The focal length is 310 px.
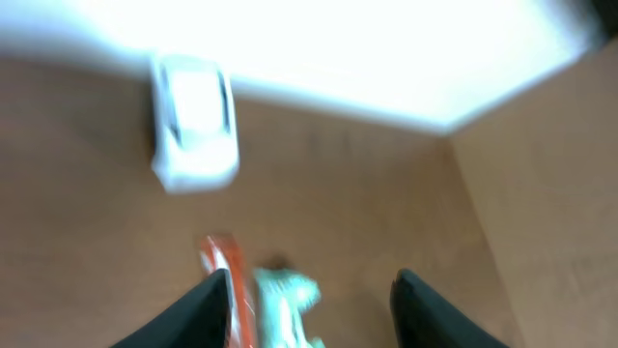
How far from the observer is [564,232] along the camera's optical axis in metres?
0.710

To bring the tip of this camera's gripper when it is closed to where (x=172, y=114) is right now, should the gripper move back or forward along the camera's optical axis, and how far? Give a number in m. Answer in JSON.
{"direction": "forward", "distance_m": 0.217}

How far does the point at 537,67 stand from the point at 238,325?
78.4 centimetres

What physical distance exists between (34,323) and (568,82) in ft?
3.208

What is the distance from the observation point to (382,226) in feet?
1.817

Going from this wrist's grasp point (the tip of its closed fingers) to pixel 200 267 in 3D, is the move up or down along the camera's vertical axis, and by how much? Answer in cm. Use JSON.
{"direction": "down", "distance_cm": 6.8}

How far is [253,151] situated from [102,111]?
7.03 inches

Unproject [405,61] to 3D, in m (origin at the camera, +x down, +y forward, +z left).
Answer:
(-0.204, 0.562, -0.169)

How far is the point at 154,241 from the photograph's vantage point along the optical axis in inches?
12.73

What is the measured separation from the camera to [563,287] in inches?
28.01

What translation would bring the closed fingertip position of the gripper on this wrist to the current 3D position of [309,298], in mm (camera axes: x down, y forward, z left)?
(130, 321, 1)

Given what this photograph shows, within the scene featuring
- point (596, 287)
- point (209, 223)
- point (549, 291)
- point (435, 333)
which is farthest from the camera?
point (549, 291)

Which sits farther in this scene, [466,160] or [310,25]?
[466,160]

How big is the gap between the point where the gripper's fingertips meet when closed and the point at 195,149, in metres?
0.281

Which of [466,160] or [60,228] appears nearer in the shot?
[60,228]

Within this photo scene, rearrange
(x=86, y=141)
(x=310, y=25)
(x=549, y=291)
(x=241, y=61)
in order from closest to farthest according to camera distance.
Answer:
(x=86, y=141) → (x=310, y=25) → (x=241, y=61) → (x=549, y=291)

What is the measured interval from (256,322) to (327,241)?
0.157 m

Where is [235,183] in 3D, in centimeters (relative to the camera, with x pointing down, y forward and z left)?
(1.1, 40.2, 9.7)

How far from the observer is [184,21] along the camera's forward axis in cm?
37.7

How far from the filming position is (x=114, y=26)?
352 mm

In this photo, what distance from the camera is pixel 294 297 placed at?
0.353m

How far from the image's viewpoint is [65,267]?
27.4cm

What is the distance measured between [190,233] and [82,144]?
0.139 metres

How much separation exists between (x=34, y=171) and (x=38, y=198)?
0.083 ft

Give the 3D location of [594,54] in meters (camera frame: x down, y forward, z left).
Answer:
(-0.258, 0.667, -0.608)

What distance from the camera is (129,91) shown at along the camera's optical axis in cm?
35.3

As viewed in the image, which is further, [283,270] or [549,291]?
[549,291]
